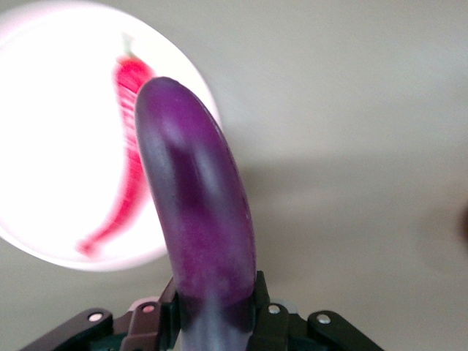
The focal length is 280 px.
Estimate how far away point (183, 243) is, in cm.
10.8
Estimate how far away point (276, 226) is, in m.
0.255
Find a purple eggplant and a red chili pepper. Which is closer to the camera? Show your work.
Purple eggplant: at (191, 170), depth ≈ 10.0 cm
Red chili pepper: at (132, 73), depth ≈ 22.1 cm
Depths: 10.0 < 22.1
Closer to the camera: purple eggplant
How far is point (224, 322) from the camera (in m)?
0.116
